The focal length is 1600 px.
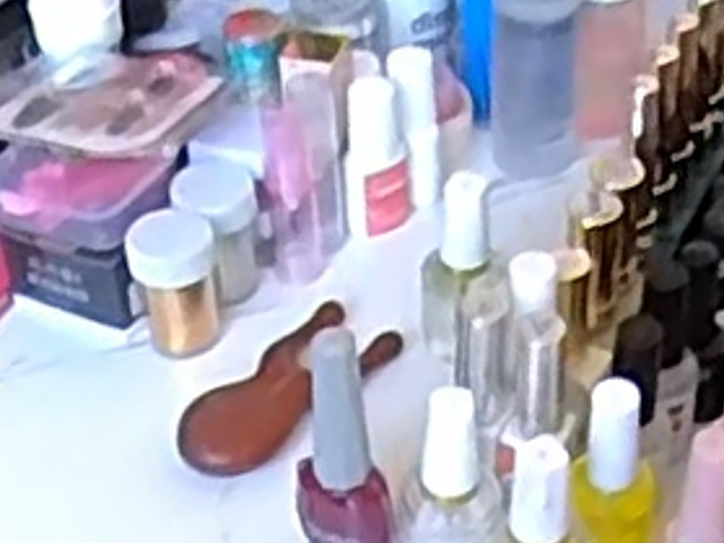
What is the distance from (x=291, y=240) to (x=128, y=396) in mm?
85

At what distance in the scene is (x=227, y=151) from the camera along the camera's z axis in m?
0.599

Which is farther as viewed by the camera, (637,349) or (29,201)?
(29,201)

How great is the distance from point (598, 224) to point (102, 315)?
193 mm

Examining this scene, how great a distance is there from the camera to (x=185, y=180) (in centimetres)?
59.7

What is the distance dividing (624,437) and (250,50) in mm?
230

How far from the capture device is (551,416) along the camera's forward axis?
19.20 inches

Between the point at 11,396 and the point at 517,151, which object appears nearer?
the point at 11,396

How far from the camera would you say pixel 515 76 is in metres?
0.648

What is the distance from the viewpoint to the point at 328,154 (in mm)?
610

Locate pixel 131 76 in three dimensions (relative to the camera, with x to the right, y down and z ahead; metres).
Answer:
(-0.085, -0.072, 0.606)

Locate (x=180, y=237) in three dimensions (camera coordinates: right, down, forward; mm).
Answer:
(-64, -12, 575)

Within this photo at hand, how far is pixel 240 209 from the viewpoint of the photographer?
1.938ft

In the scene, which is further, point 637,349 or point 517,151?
point 517,151

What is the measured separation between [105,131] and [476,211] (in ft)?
0.429

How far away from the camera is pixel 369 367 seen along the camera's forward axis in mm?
589

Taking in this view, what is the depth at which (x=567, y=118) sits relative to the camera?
2.138ft

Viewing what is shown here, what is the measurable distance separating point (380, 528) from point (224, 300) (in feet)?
0.478

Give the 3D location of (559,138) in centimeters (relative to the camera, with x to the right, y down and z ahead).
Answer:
(8.2, -5.5, 66.0)

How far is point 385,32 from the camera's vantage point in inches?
26.56

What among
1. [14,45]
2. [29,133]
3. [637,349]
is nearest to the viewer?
[637,349]

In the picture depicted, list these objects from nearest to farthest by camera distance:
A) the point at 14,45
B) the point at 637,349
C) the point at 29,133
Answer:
the point at 637,349, the point at 29,133, the point at 14,45

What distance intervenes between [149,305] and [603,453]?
0.195 metres
